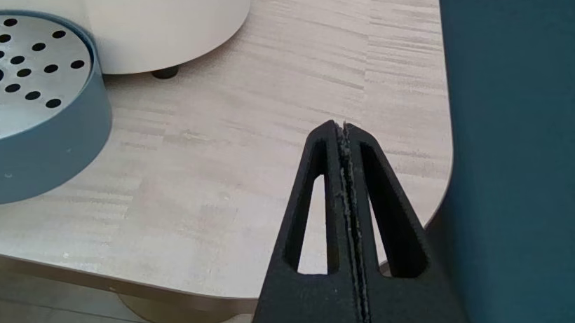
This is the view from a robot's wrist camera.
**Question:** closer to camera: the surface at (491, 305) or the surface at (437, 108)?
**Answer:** the surface at (437, 108)

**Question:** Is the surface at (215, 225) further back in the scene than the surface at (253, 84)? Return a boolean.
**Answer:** false

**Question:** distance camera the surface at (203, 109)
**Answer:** 32.0 cm

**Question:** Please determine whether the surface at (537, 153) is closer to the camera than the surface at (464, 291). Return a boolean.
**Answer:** false

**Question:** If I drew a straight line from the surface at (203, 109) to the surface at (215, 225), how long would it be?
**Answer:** 9.6 cm

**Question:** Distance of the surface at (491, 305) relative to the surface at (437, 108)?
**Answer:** 33.4 cm

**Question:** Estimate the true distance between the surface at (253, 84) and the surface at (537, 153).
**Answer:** 57.2 cm

